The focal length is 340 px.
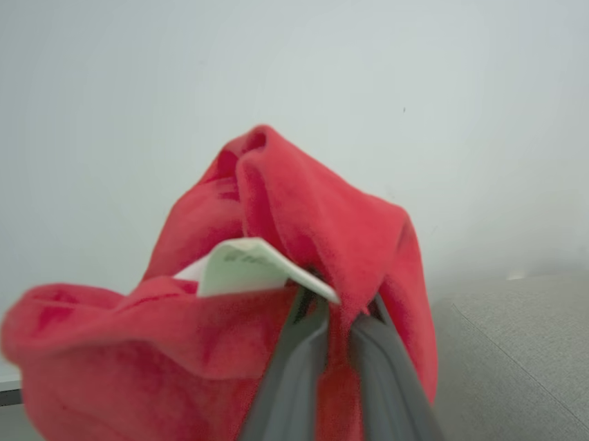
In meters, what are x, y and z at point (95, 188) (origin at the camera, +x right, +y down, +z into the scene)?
(-0.291, -0.046, 0.525)

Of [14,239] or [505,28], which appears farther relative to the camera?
[505,28]

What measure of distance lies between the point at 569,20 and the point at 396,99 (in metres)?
0.434

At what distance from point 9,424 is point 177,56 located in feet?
2.212

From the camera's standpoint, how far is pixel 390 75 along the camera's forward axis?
59.7 cm

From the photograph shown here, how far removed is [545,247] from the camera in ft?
3.196

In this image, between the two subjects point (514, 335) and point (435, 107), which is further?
point (435, 107)

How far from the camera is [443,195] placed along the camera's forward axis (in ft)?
2.470

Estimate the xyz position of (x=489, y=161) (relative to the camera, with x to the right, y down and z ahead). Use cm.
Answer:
(45.7, -13.9, 75.4)

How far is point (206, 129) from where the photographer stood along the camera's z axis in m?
0.541

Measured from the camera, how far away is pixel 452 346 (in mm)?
503

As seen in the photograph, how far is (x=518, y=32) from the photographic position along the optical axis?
63.6 cm

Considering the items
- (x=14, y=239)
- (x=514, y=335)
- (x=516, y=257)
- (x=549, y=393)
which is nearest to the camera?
(x=549, y=393)

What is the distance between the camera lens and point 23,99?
45.7cm

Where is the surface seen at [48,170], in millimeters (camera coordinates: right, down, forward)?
(-338, -69, 496)

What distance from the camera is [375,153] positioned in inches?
25.67

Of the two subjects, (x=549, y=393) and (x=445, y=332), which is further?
(x=445, y=332)

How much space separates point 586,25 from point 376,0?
20.50 inches

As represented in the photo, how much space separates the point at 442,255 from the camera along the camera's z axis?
2.747 ft

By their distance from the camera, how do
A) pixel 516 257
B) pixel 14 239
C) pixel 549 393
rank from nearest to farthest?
1. pixel 549 393
2. pixel 14 239
3. pixel 516 257

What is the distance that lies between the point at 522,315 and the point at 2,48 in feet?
2.605

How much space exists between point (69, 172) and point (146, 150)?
0.107 meters

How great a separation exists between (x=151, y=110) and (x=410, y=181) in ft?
1.630
